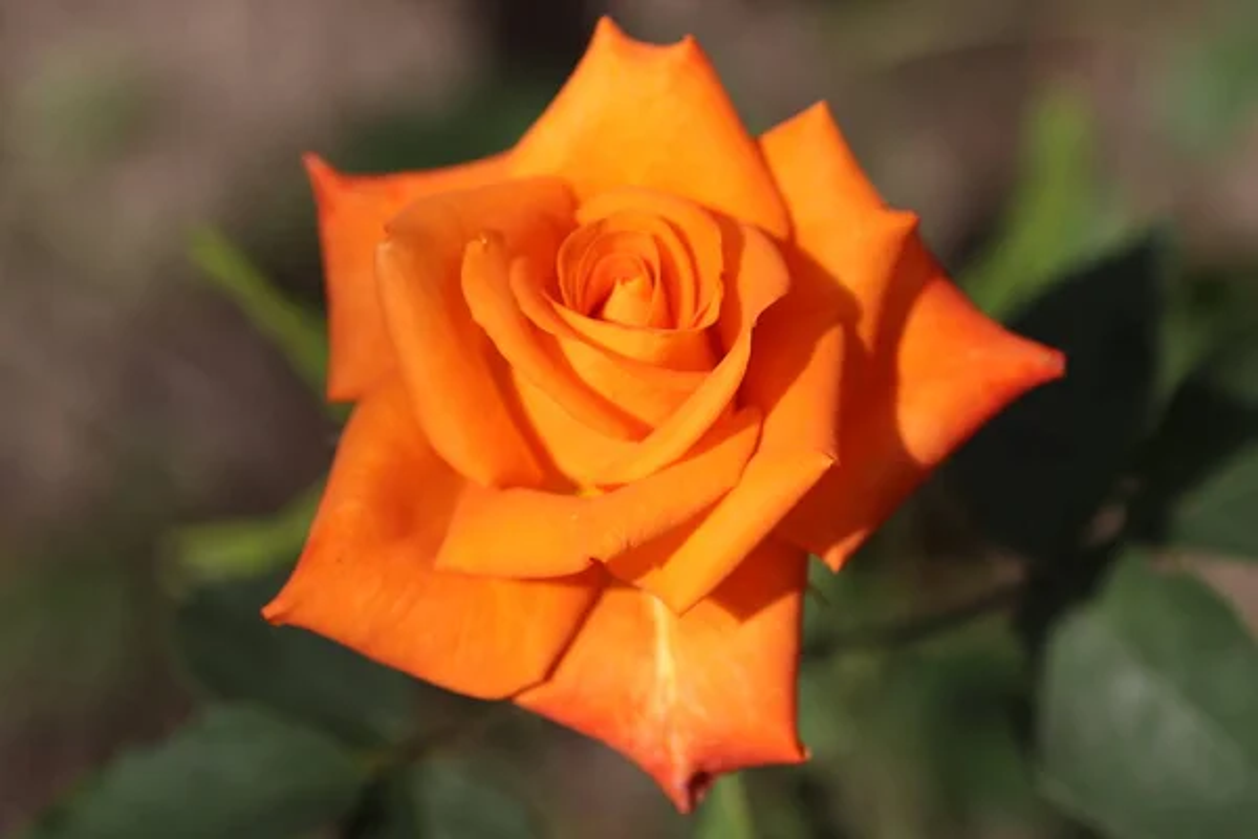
The orange rose located at (632, 410) is approximately 0.072 m in width.
The distance separating the dark green leaf located at (1072, 412) and the orange rose located at (632, 410) is roughly 0.086 m.
The camera depth at the dark green leaf located at (1072, 412) is 0.269 m.
The orange rose located at (632, 410) appears at a camera distance of 0.207 m.
